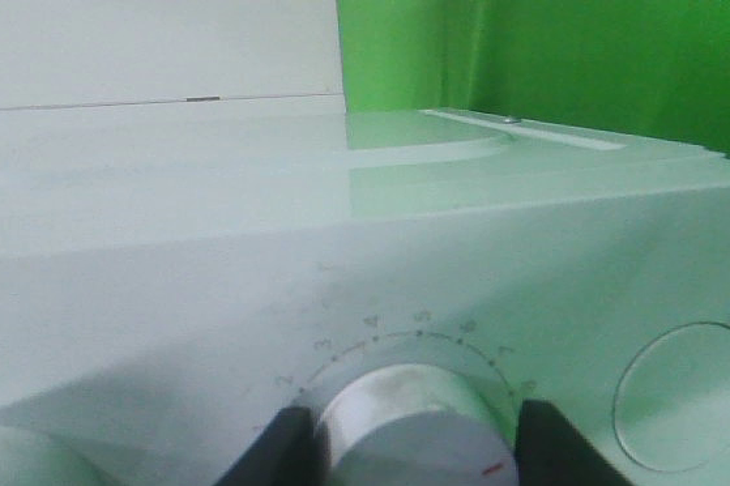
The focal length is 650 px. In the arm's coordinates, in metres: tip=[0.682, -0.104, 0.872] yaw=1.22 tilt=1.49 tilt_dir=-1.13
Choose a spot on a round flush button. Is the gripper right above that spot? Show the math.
Round flush button: pixel (688, 397)
Going straight down, the gripper lands at: (408, 458)
Offset right in the picture ~ -0.007 m (measured parallel to the ground, though from here the point appears right of the landing spot)
Offset up in the picture ~ -0.008 m (measured parallel to the ground, though from here the point appears above the landing spot)
Picture right, in the arm's axes = (cos(yaw), sin(yaw)) = (cos(1.22), sin(1.22)) = (0.344, 0.939)
Picture up, in the arm's axes = (-sin(yaw), cos(yaw)) = (-0.939, 0.344)
Move = offset right * picture right + offset up * picture up = -0.007 * (0.344, 0.939) + (-0.008) * (-0.939, 0.344) = (0.005, -0.009) m
Target = tip + move = (0.682, -0.104) + (0.005, -0.009) = (0.687, -0.113) m
Length of the move = sqrt(0.005**2 + (-0.009)**2) = 0.010 m
Lined up (within 0.02 m)? 0.010 < 0.02, so yes
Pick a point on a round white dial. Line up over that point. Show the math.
Round white dial: pixel (408, 484)
Going straight down, the gripper lands at: (408, 458)
Offset right in the picture ~ 0.006 m
Offset up in the picture ~ 0.009 m (measured parallel to the ground, though from here the point appears below the landing spot)
Picture right, in the arm's axes = (cos(yaw), sin(yaw)) = (cos(1.22), sin(1.22)) = (0.344, 0.939)
Picture up, in the arm's axes = (-sin(yaw), cos(yaw)) = (-0.939, 0.344)
Move = offset right * picture right + offset up * picture up = 0.006 * (0.344, 0.939) + 0.009 * (-0.939, 0.344) = (-0.006, 0.009) m
Target = tip + move = (0.682, -0.104) + (-0.006, 0.009) = (0.676, -0.095) m
Length of the move = sqrt((-0.006)**2 + 0.009**2) = 0.011 m
Already lined up (within 0.02 m)? 0.011 < 0.02, so yes
